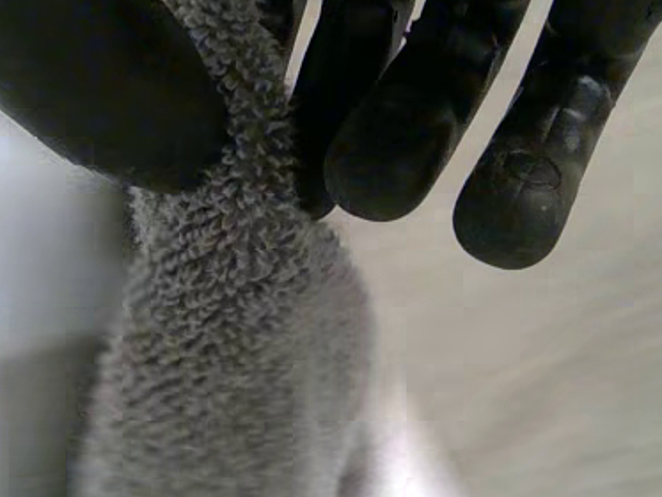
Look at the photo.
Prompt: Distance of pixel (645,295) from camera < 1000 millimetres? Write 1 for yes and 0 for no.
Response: 1

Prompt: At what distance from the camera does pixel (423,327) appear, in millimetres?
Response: Roughly 708 millimetres from the viewpoint.

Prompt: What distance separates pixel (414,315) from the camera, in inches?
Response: About 28.2 inches from the camera.

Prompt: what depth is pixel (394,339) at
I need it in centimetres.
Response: Roughly 72.0 centimetres.

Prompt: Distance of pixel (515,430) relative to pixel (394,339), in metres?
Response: I get 0.150 metres.

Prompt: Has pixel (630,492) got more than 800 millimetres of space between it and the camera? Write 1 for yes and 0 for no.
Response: 0

